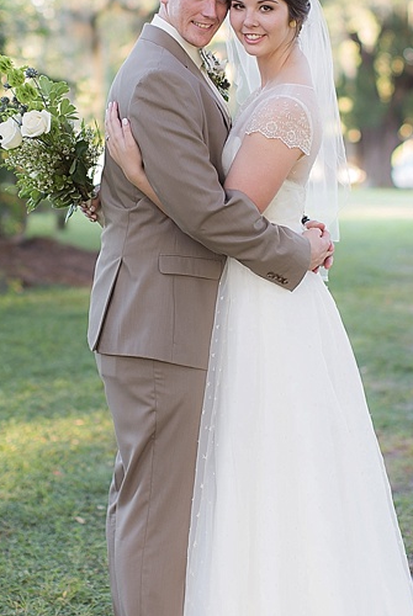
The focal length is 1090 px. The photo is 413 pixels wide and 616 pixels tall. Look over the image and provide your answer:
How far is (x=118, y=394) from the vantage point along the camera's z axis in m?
2.89

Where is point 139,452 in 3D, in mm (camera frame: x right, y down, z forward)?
(-172, 370, 2885)

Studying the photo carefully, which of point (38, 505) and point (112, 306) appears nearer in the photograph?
point (112, 306)

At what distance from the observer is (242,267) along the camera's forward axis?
2.96 metres

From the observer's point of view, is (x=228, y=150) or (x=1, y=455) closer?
(x=228, y=150)

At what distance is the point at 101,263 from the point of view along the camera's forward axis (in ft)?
9.82

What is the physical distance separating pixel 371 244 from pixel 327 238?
12331mm

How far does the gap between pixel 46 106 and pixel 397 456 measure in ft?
10.6

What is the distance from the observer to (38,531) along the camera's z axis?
14.3 feet

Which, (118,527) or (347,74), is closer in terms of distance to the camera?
(118,527)

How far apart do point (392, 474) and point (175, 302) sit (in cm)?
271

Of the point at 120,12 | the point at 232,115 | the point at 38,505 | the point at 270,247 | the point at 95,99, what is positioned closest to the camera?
the point at 270,247

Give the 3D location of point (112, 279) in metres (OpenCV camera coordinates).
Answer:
(-0.25, -0.08, 2.88)

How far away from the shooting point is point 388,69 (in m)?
29.6

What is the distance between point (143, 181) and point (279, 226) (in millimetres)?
392

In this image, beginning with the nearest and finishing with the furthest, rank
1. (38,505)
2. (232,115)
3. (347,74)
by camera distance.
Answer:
(232,115) < (38,505) < (347,74)

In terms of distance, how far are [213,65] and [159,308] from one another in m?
0.76

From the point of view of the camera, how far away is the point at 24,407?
239 inches

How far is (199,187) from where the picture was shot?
2.70 metres

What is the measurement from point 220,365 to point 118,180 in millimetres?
563

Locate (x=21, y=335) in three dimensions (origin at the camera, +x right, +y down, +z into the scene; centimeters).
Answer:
(-132, 19, 788)

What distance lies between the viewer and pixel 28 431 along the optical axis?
563 centimetres

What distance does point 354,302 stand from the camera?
1007cm
